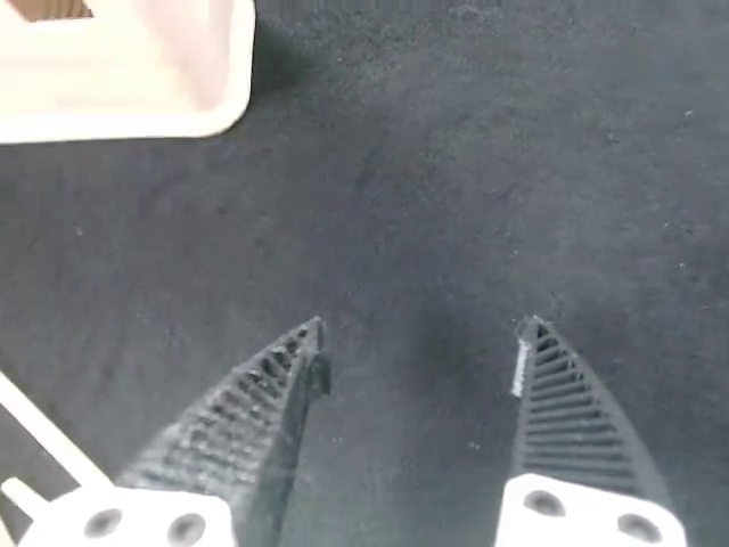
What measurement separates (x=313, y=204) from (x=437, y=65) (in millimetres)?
72

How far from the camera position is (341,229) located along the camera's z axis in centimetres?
17.9

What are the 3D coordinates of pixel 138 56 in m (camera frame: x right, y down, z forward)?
(-0.072, -0.065, 0.155)

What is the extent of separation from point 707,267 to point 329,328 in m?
0.126

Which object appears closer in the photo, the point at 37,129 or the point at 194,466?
the point at 194,466

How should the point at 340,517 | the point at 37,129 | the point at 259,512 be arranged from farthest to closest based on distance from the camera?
the point at 37,129, the point at 340,517, the point at 259,512

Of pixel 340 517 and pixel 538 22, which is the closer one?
pixel 340 517

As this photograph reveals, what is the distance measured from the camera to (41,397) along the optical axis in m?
0.167

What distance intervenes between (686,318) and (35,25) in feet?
0.691

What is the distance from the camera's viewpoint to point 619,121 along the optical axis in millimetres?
185

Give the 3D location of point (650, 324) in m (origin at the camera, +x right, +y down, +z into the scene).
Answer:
(0.088, 0.016, 0.165)

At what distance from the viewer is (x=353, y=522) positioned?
15.3 centimetres

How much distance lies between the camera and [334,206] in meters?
0.181

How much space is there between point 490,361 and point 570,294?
0.035 m

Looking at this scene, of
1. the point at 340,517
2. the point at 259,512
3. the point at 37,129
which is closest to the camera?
the point at 259,512

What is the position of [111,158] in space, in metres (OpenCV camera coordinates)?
(-0.098, -0.042, 0.190)

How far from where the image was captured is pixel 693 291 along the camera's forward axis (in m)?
0.168

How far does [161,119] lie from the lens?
18.7 centimetres

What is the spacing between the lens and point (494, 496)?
0.154m

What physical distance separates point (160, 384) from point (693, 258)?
0.179m

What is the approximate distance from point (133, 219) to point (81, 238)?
0.063 ft

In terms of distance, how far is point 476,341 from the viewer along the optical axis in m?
0.166

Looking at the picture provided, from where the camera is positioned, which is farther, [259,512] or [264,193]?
[264,193]
